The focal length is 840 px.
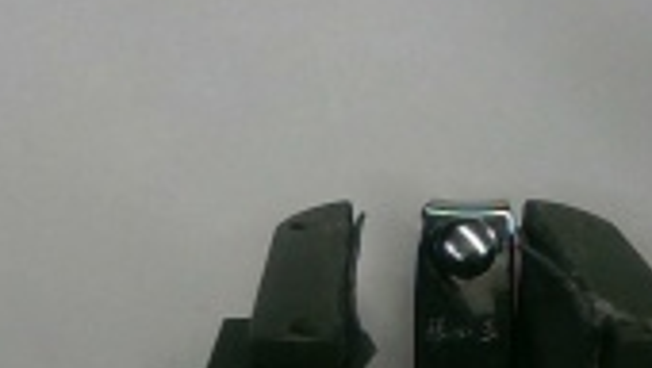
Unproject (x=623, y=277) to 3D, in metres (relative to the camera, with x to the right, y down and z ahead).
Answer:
(0.029, 0.009, 0.079)

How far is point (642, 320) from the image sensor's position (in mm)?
71

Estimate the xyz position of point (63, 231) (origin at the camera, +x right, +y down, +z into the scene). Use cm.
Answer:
(-3.9, 0.7, 12.6)

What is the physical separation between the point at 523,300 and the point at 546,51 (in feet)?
0.149

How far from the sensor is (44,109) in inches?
5.33

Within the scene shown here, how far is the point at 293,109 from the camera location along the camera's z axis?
0.127 metres

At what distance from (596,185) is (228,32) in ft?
0.199

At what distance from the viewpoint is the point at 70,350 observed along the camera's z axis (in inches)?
4.68

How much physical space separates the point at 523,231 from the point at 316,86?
0.041 m

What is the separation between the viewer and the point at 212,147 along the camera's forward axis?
0.127 metres

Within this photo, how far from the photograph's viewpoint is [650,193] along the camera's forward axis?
0.111 meters

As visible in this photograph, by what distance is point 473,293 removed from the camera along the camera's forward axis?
8.7cm

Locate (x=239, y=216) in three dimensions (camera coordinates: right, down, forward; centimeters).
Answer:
(-1.2, 0.5, 12.2)

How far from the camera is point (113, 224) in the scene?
125mm

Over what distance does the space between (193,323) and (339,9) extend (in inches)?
2.07

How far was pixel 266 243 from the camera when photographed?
0.119 m

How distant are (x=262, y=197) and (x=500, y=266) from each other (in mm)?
45
